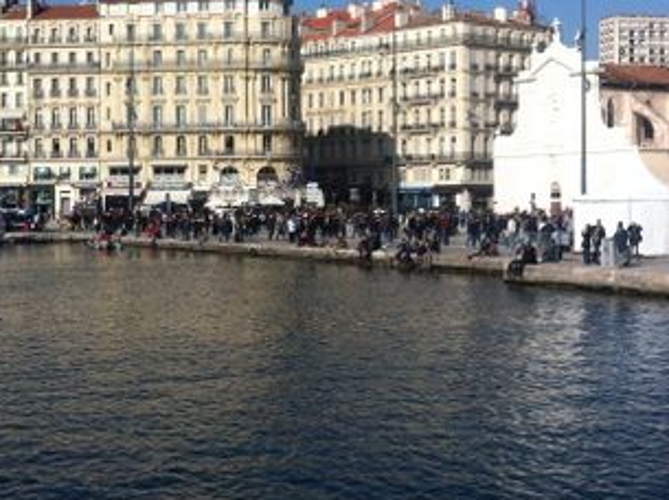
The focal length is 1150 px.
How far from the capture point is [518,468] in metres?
15.2

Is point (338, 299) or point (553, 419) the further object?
point (338, 299)

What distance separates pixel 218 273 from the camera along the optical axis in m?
47.0

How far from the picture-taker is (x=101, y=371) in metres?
22.0

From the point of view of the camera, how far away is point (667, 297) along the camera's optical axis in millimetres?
34224

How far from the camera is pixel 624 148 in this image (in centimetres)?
4764

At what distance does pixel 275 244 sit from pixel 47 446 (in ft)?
146

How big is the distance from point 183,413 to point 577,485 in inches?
261

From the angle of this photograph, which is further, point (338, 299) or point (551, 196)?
point (551, 196)

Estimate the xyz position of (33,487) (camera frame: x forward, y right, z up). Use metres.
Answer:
(14.19, -3.71, -2.93)

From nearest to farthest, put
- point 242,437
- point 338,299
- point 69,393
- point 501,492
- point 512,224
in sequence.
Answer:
point 501,492 < point 242,437 < point 69,393 < point 338,299 < point 512,224

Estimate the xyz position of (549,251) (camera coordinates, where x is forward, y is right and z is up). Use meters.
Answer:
(43.30, 7.93, -0.02)

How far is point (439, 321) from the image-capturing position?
29.4 metres

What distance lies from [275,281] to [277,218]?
26121 mm

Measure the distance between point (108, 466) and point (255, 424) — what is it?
300 centimetres

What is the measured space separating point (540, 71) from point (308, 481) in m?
44.1

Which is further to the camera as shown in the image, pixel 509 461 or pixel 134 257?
pixel 134 257

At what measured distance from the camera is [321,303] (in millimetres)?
34164

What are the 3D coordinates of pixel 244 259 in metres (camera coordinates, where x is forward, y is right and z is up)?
(56.40, -4.42, -0.48)

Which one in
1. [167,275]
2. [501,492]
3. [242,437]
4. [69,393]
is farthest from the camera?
[167,275]

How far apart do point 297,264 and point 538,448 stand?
120ft

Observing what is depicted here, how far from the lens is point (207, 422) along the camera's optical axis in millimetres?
17730

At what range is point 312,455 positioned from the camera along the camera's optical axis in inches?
623
